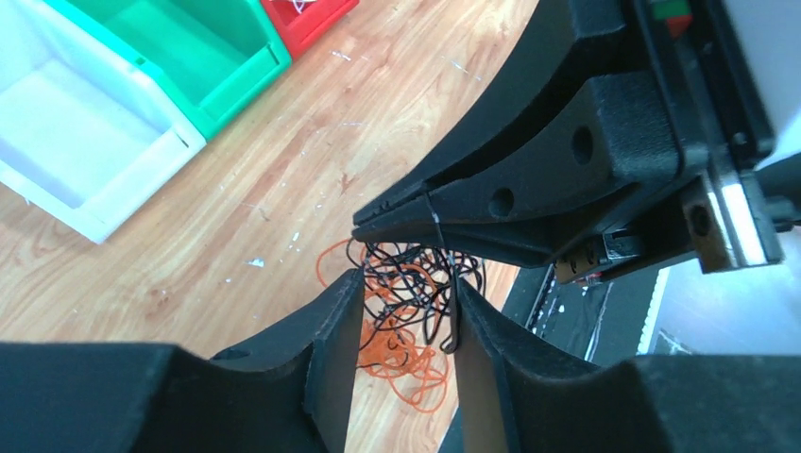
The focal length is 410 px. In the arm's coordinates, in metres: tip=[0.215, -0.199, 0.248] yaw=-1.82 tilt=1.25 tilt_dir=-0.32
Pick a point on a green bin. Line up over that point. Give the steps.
Green bin: pixel (204, 44)
Where the gripper would land: (348, 342)
Offset right in the image ≈ -0.173 m
Offset up in the image ≈ 0.289 m
Image right, in the arm's axes = (cos(yaw), sin(yaw)) = (cos(-1.82), sin(-1.82)) = (-0.247, -0.969)
Image up, in the arm's axes = (-sin(yaw), cos(yaw)) = (0.969, -0.247)
Move = offset right × image right + offset up × image up = -0.173 × (-0.247, -0.969) + 0.289 × (0.969, -0.247) = (0.323, 0.096) m
Goal = tip + move = (0.215, -0.199) + (0.323, 0.096) = (0.538, -0.103) m
Distance to move = √(0.323² + 0.096²) = 0.337 m
Lined up before the move (within 0.02 m)? 0.337 ≥ 0.02, so no
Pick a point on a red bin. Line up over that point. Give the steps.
Red bin: pixel (301, 27)
Where the gripper would land: (348, 342)
Offset right in the image ≈ -0.075 m
Offset up in the image ≈ 0.299 m
Image right, in the arm's axes = (cos(yaw), sin(yaw)) = (cos(-1.82), sin(-1.82)) = (-0.247, -0.969)
Image up, in the arm's axes = (-sin(yaw), cos(yaw)) = (0.969, -0.247)
Move = offset right × image right + offset up × image up = -0.075 × (-0.247, -0.969) + 0.299 × (0.969, -0.247) = (0.308, -0.001) m
Goal = tip + move = (0.215, -0.199) + (0.308, -0.001) = (0.523, -0.200) m
Distance to move = √(0.308² + (-0.001)²) = 0.308 m
Lined up before the move (within 0.02 m)? 0.308 ≥ 0.02, so no
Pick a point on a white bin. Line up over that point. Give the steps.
White bin: pixel (98, 137)
Where the gripper would land: (348, 342)
Offset right in the image ≈ -0.240 m
Offset up in the image ≈ 0.167 m
Image right, in the arm's axes = (cos(yaw), sin(yaw)) = (cos(-1.82), sin(-1.82)) = (-0.247, -0.969)
Image up, in the arm's axes = (-sin(yaw), cos(yaw)) = (0.969, -0.247)
Move = offset right × image right + offset up × image up = -0.240 × (-0.247, -0.969) + 0.167 × (0.969, -0.247) = (0.221, 0.191) m
Goal = tip + move = (0.215, -0.199) + (0.221, 0.191) = (0.436, -0.008) m
Distance to move = √(0.221² + 0.191²) = 0.292 m
Lined up before the move (within 0.02 m)? 0.292 ≥ 0.02, so no
